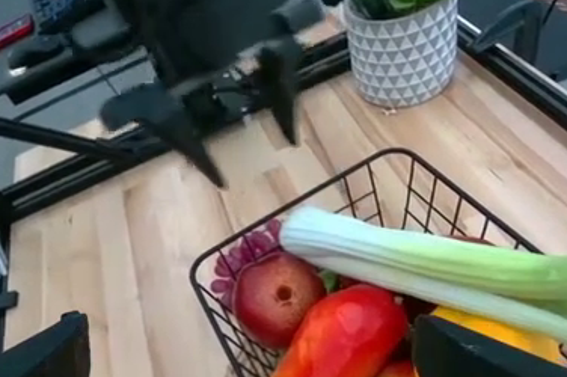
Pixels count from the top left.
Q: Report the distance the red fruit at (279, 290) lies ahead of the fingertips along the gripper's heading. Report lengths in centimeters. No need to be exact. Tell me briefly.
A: Approximately 26 centimetres.
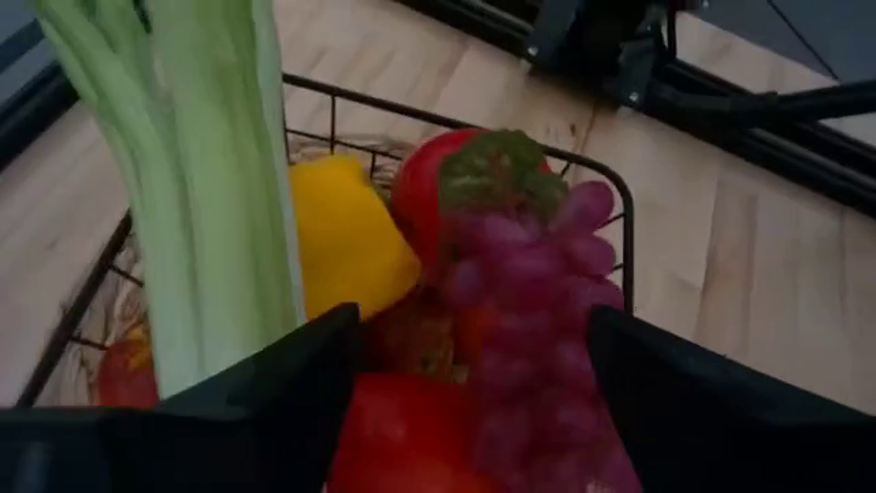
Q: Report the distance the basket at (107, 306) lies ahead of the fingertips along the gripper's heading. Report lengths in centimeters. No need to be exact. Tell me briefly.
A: Approximately 14 centimetres.
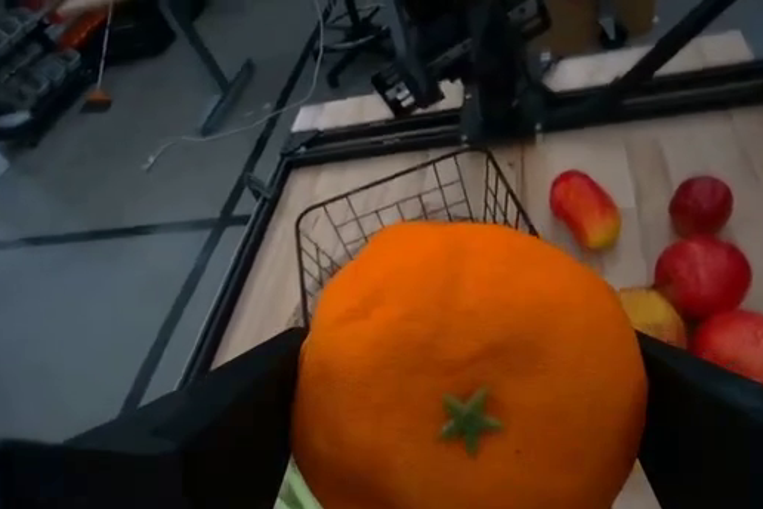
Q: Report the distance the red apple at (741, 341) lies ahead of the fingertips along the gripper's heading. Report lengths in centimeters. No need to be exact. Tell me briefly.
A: Approximately 24 centimetres.
